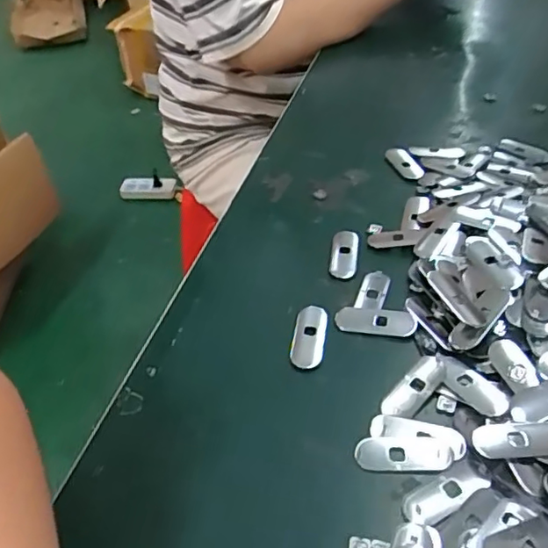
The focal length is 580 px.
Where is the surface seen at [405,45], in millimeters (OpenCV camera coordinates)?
(163, -284, 719)

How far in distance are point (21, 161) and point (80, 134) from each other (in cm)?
75.4

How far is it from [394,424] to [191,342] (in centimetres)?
13.9

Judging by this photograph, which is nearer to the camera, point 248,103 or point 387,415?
point 387,415

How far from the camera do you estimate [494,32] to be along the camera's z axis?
0.739 metres

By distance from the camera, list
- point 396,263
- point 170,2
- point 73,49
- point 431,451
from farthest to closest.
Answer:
1. point 73,49
2. point 170,2
3. point 396,263
4. point 431,451

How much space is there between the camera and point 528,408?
31.4 centimetres

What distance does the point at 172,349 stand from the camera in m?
0.373

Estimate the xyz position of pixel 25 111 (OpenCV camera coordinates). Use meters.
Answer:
(-0.887, -0.577, 2.059)

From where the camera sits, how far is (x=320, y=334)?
37.2cm

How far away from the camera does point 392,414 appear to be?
326 mm

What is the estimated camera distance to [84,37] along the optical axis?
2.489 m

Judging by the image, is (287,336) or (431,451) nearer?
(431,451)

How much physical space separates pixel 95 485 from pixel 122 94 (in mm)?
2023

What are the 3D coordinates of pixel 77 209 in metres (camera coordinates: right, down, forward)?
(-0.561, -0.184, 1.651)

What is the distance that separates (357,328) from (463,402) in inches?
3.19

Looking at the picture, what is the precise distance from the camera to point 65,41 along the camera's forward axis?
2476 mm

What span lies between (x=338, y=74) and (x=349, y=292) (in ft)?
1.208

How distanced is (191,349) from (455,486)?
176 millimetres

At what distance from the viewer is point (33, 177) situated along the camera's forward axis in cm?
125.8

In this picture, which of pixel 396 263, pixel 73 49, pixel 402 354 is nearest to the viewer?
pixel 402 354

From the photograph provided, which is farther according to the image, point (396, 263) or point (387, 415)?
point (396, 263)

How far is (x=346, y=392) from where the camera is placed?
0.339 metres
